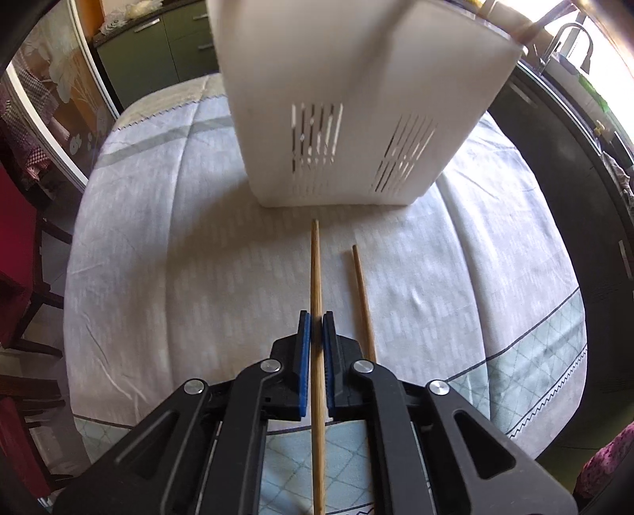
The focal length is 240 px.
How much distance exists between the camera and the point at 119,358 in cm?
13.3

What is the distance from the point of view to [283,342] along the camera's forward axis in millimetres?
99

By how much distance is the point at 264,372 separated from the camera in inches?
2.99

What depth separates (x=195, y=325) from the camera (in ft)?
0.493

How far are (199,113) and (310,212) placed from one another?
0.636 feet

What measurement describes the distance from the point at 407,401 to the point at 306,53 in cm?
13.0

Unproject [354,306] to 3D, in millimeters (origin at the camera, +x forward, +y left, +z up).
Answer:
(163, -27, -32)

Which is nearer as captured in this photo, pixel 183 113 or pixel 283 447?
pixel 283 447

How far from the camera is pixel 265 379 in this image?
0.236 ft

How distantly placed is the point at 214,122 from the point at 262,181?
0.143 meters

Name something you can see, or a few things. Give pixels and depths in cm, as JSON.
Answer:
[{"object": "white slotted plastic utensil holder", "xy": [356, 99], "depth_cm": 9.2}, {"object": "grey-white patterned tablecloth", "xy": [178, 257], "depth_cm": 16.6}]

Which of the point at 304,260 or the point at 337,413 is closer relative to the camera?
the point at 337,413

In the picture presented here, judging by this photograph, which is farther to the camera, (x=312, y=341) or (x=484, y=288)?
(x=484, y=288)

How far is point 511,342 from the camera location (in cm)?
15.7

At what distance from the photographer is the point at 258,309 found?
15.8 cm

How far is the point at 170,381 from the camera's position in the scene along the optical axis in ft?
0.439

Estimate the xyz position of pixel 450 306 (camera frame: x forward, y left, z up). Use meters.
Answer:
(0.167, -0.106, -0.037)

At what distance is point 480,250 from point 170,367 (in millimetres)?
270
